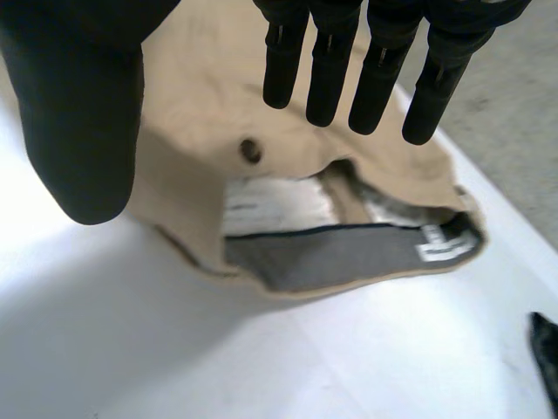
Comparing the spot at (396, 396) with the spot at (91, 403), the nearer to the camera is the spot at (91, 403).
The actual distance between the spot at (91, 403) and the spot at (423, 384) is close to 19.8 cm.
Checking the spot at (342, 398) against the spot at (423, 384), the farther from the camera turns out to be the spot at (423, 384).
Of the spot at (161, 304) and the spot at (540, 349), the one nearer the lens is the spot at (161, 304).
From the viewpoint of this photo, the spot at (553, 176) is 54.3 cm away.
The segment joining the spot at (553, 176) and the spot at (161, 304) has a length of 63.0 cm.
